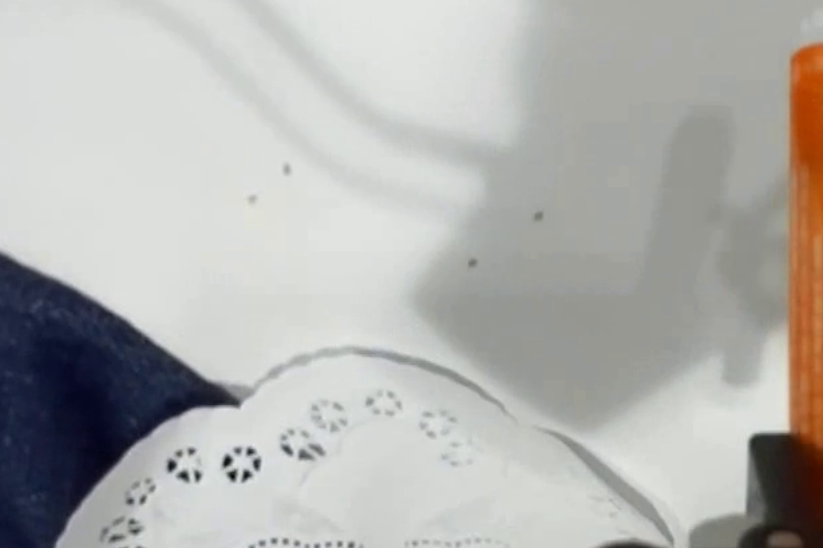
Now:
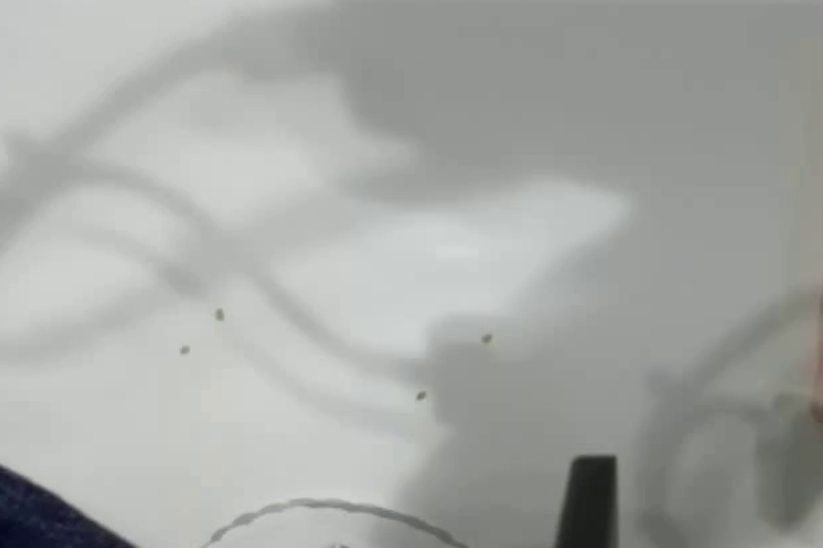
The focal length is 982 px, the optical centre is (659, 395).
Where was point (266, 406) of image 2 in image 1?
[328, 259]
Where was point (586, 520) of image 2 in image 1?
on the gripper
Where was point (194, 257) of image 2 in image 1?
[268, 113]
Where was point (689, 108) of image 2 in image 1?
[758, 16]
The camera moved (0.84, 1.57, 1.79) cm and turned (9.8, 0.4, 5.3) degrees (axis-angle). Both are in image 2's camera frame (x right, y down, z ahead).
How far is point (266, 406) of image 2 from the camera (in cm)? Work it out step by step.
Match in image 1: (328, 259)
Lens distortion: small
Corrected for the turn = (328, 259) rotated by (-9.8, -0.4, -5.3) degrees = (319, 459)
Shift in x = 319 − 266 = 53 px
Pixels from centre = 319 − 659 = -340 px
Depth = (focal length × move right − pixels from centre × move ahead) ÷ shift = (982 × 0.84 − (-340) × 1.79) ÷ 53 = (824.88 − (-608.6)) ÷ 53 = 1433.48 ÷ 53 = 27.0 cm
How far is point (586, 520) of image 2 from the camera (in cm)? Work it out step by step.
Match in image 1: it moves with the camera, so can't triangulate
Depth ≈ 13.6 cm
